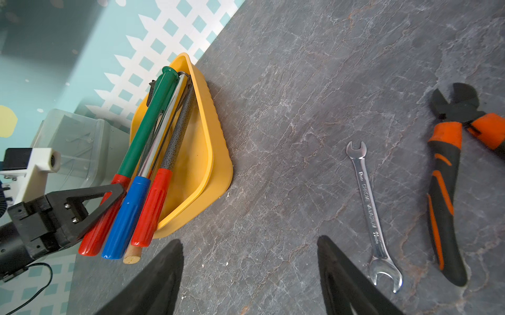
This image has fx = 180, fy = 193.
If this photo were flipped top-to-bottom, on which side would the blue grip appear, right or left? Left.
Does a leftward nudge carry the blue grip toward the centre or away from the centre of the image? Away from the centre.
